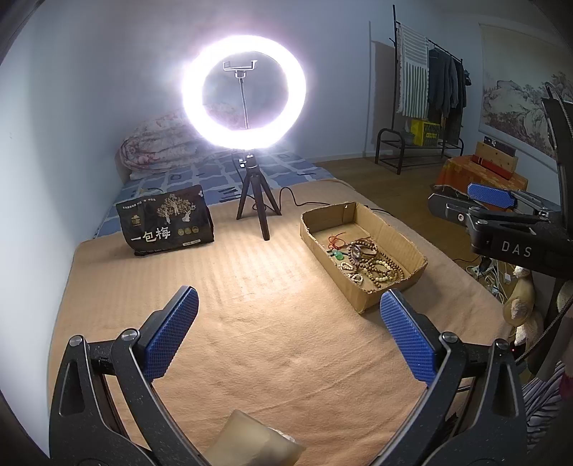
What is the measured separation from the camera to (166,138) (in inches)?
39.00

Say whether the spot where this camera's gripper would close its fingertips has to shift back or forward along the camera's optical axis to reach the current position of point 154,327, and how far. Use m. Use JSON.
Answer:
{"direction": "back", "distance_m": 0.065}

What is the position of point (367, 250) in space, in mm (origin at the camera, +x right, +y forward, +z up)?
(179, 468, -53)

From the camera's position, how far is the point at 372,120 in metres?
2.027

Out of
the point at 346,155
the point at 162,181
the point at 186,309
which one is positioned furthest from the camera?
the point at 346,155

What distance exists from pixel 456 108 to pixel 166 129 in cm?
267.8

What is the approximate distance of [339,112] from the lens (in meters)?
1.855

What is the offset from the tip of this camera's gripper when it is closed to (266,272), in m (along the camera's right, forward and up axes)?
(-0.041, 0.310, -0.059)

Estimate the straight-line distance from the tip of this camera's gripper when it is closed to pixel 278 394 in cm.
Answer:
22.4

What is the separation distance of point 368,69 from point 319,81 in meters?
0.609

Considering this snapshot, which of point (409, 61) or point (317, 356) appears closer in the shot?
point (317, 356)

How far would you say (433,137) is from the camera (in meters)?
1.852

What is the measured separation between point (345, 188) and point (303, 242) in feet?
1.152

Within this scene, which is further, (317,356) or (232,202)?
(232,202)

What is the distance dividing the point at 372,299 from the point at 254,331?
19.8 cm

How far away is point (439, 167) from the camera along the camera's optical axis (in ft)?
6.669

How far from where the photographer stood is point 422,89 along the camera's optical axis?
1560 mm

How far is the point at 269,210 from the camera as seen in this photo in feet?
2.137

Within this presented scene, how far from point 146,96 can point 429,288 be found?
1794 millimetres

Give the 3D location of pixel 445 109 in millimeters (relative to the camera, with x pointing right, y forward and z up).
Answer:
(1599, 1570, 1176)

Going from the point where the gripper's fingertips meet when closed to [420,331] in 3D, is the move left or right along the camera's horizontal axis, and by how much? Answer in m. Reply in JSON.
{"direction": "right", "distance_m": 0.055}

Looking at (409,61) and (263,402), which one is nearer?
(263,402)

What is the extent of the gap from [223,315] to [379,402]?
29.2 cm

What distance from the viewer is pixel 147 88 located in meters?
1.075

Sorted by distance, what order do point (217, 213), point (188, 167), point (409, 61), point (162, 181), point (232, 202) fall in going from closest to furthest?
point (217, 213) → point (232, 202) → point (162, 181) → point (188, 167) → point (409, 61)

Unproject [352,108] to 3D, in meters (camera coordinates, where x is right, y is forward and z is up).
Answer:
(0.641, 1.878, 1.157)

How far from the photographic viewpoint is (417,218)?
119.6cm
